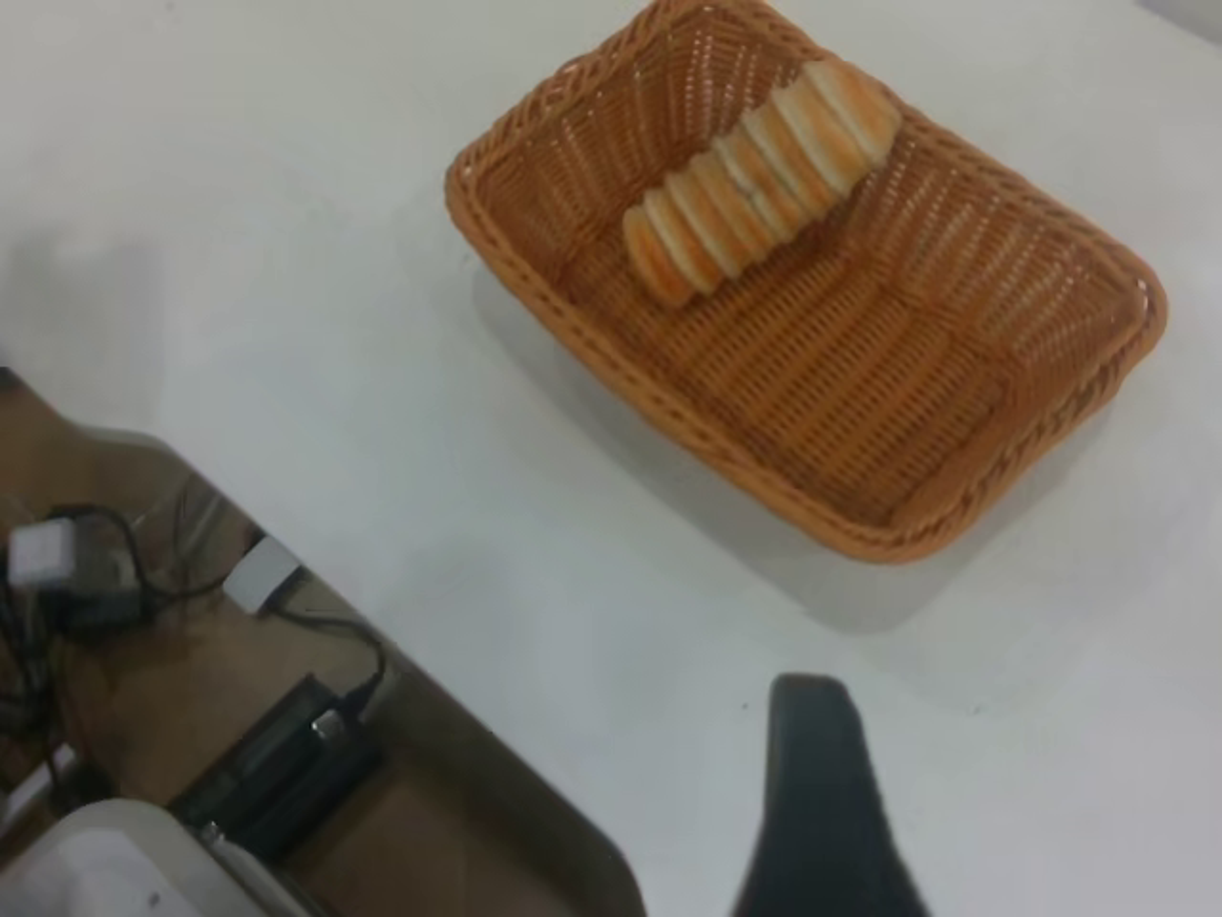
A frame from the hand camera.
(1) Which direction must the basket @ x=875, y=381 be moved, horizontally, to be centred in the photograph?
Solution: left
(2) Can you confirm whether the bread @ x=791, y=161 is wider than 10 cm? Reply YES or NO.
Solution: NO
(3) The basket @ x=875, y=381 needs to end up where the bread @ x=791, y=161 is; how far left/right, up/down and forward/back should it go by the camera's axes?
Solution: 4.7 cm left, 10.1 cm up, 3.3 cm back
